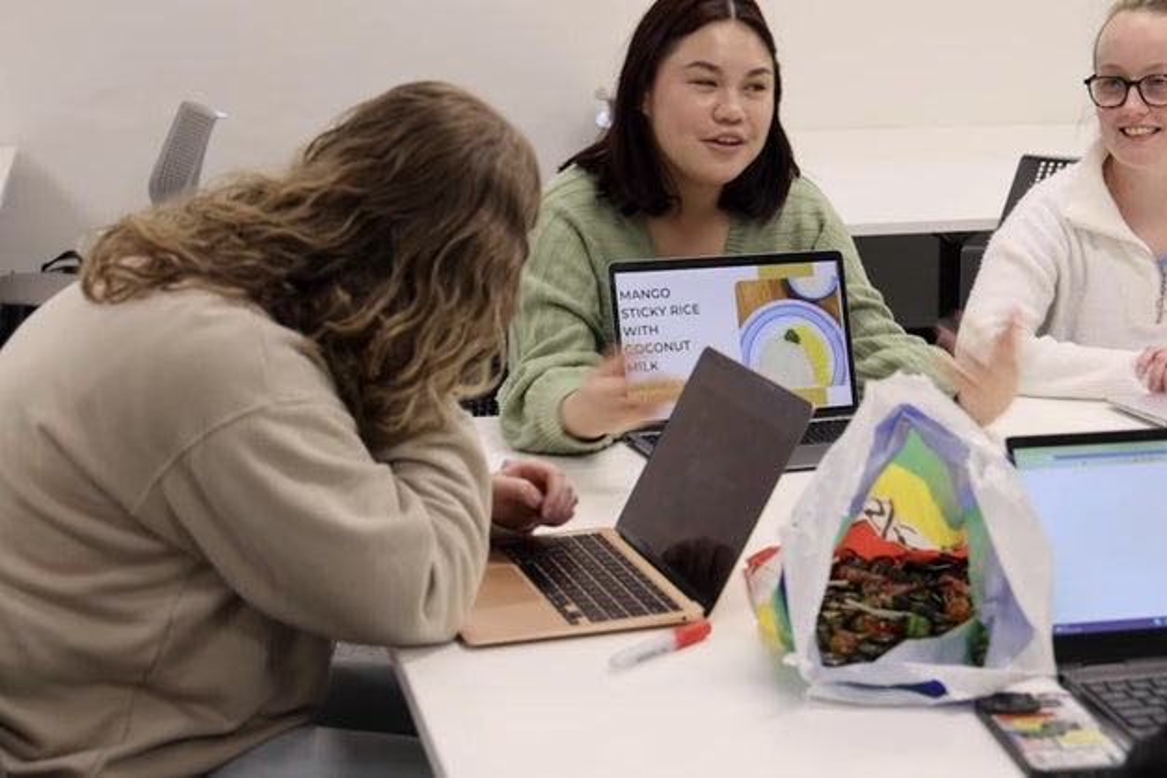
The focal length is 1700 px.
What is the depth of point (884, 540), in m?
1.436
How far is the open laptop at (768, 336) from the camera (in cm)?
220.7
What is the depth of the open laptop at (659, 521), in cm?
169.0
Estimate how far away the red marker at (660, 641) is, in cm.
153.1
